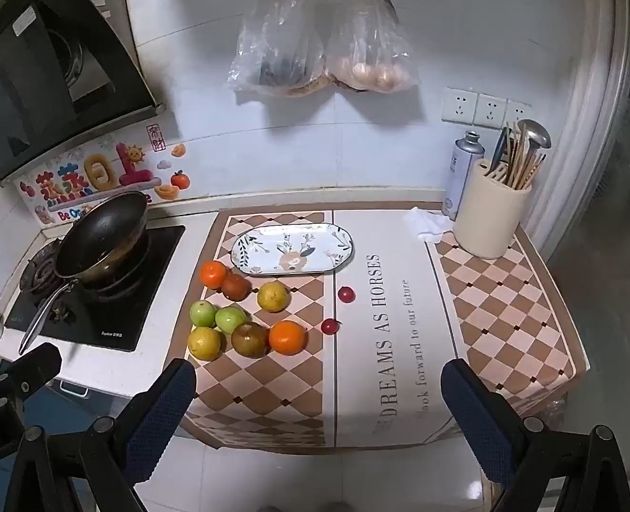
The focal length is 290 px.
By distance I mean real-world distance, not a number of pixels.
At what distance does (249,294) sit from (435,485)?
1.057 m

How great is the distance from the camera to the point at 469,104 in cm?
57.4

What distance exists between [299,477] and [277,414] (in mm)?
778

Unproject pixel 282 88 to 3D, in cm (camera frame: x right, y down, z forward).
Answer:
(-6.3, -32.8, 50.7)

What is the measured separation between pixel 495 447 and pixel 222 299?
0.592 metres

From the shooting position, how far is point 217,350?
0.487m

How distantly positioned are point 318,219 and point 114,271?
20.54 inches

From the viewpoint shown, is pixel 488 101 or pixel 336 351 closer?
pixel 336 351

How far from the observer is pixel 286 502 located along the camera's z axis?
2.750 ft

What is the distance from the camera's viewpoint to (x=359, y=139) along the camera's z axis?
0.681m

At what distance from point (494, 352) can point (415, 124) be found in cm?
54.2

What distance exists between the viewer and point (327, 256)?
65.2cm

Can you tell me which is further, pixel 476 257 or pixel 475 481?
pixel 475 481

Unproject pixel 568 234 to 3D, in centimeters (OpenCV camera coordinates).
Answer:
(71.1, -7.8, 59.8)

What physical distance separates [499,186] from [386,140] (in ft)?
0.982

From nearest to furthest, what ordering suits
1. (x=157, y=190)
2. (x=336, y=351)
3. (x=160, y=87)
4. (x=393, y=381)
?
(x=393, y=381) → (x=336, y=351) → (x=160, y=87) → (x=157, y=190)

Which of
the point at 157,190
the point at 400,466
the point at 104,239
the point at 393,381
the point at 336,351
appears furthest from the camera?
the point at 400,466

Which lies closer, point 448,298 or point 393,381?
point 393,381

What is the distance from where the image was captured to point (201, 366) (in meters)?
0.489

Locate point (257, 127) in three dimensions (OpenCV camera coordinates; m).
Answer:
(-0.138, -0.314, 0.659)

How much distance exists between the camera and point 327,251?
0.663 m

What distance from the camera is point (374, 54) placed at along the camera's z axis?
443mm

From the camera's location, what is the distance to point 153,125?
0.629 metres
